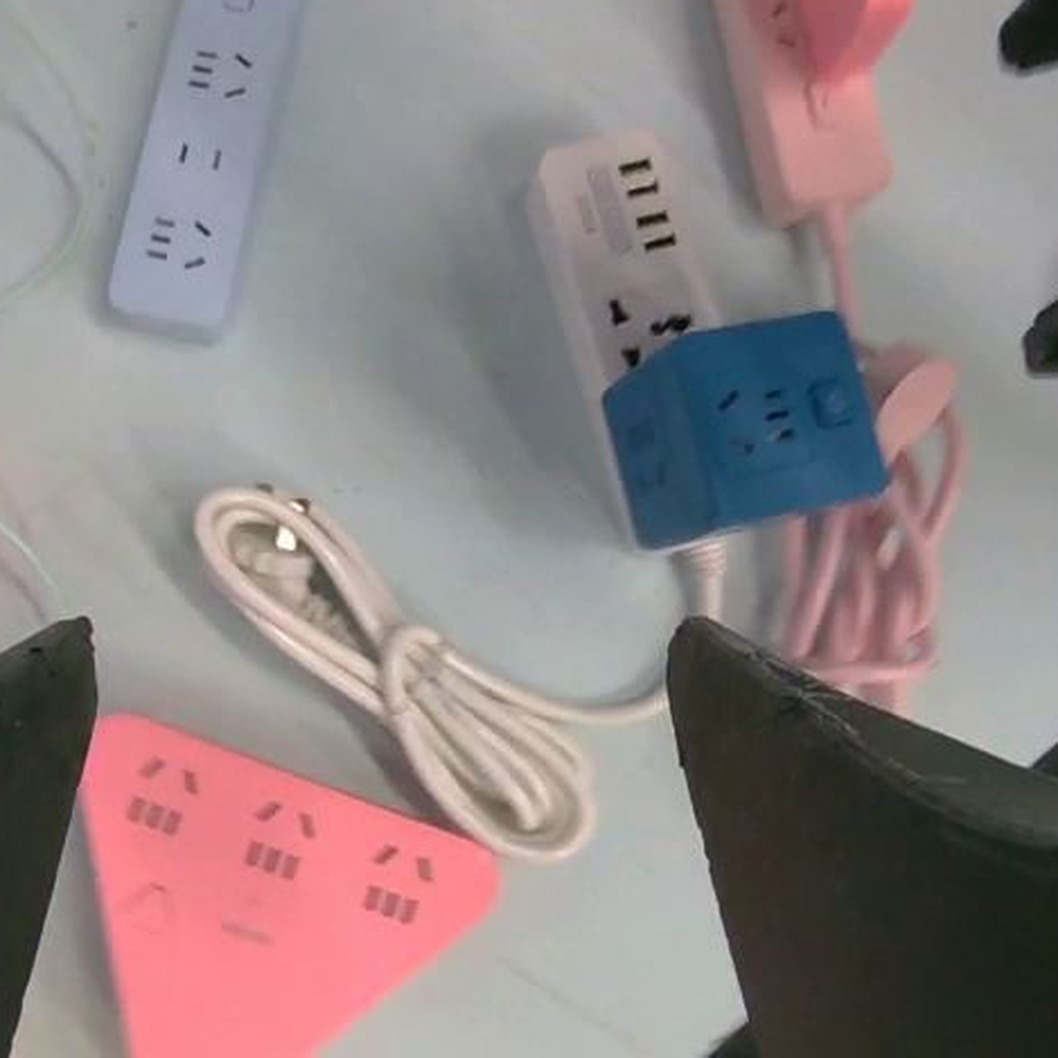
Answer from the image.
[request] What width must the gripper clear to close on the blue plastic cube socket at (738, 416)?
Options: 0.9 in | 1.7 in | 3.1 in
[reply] 3.1 in
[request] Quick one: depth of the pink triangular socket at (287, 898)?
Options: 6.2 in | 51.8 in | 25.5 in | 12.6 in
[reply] 12.6 in
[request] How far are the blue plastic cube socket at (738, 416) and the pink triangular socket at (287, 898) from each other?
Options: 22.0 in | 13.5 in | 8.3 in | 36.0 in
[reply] 8.3 in
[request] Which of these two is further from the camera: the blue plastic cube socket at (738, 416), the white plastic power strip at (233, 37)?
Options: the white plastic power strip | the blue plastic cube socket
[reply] the white plastic power strip
